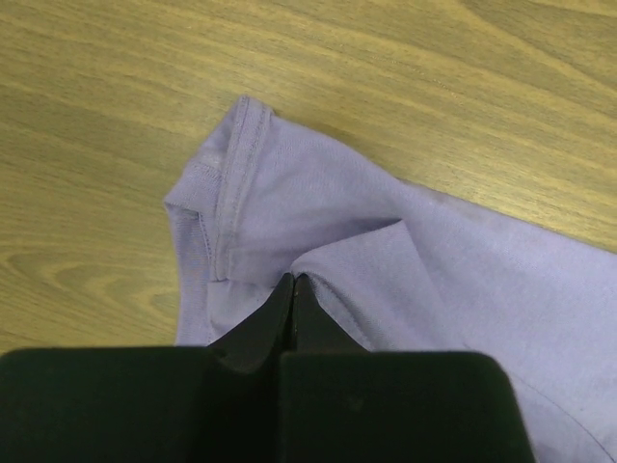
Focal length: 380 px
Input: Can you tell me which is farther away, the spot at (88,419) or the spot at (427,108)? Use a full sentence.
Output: From the camera's viewpoint, the farther of the spot at (88,419) and the spot at (427,108) is the spot at (427,108).
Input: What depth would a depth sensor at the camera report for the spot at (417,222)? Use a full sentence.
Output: Looking through the camera, the spot at (417,222) is about 16.5 centimetres away.
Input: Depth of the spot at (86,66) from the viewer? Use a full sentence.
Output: Judging by eye, the spot at (86,66) is 15.5 centimetres from the camera.
